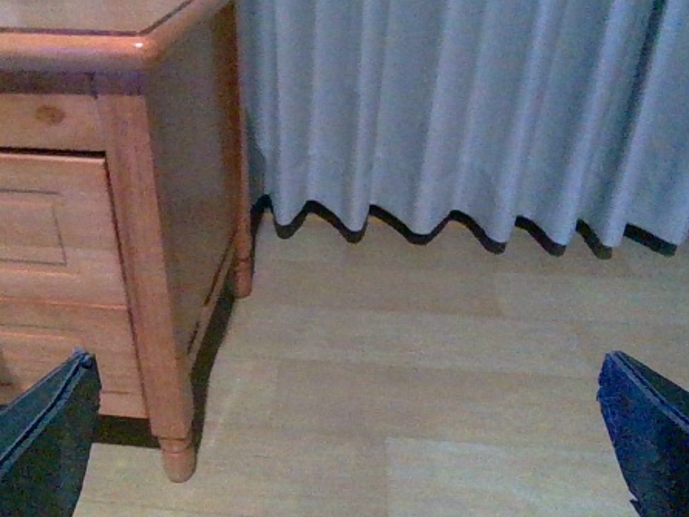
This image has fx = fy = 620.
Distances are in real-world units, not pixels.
Operator: Give me the direct distance from the point at (618, 287) to the point at (28, 459).
Robot: It comes to 1.129 m.
Operator: Please tell me the depth of the point at (526, 187) as seen from the camera.
Robot: I'd estimate 1.124 m.
Operator: camera distance: the point at (28, 459) less than the point at (620, 184)?
Robot: yes
Operator: Which is the closer of the two, the point at (343, 99) or the point at (90, 102)?
Robot: It's the point at (90, 102).
Operator: For this image, determine the depth of the point at (618, 287).
Robot: Looks like 1.086 m.
Operator: What is the true 3D distance from the point at (526, 187) to the point at (209, 454)?
Robot: They're about 0.721 m apart.
